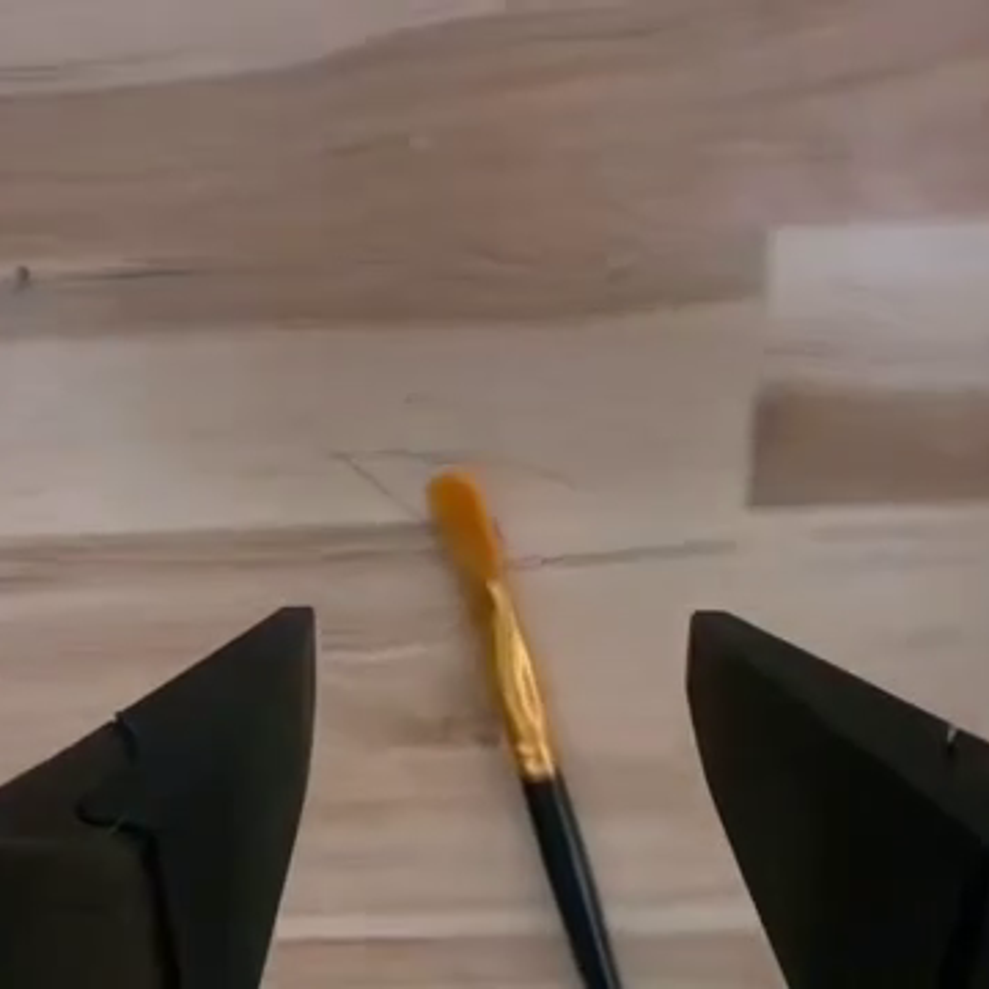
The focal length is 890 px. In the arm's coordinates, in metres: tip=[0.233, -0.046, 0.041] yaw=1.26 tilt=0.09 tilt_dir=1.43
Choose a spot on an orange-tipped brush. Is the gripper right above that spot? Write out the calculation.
Orange-tipped brush: pixel (509, 682)
Where the gripper would land: (453, 535)
Error right in the image ≈ 0.011 m
Error up in the image ≈ -0.027 m
Image right, in the arm's axes = (cos(yaw), sin(yaw)) = (cos(1.26), sin(1.26)) = (0.306, 0.952)
Image up, in the arm's axes = (-sin(yaw), cos(yaw)) = (-0.952, 0.306)
Move = error right × image right + error up × image up = 0.011 × (0.306, 0.952) + (-0.027) × (-0.952, 0.306) = (0.029, 0.002) m
Target = tip + move = (0.233, -0.046) + (0.029, 0.002) = (0.262, -0.044) m
Length of the move = √(0.029² + 0.002²) = 0.029 m
Lined up (within 0.02 m)? 0.029 ≥ 0.02, so no
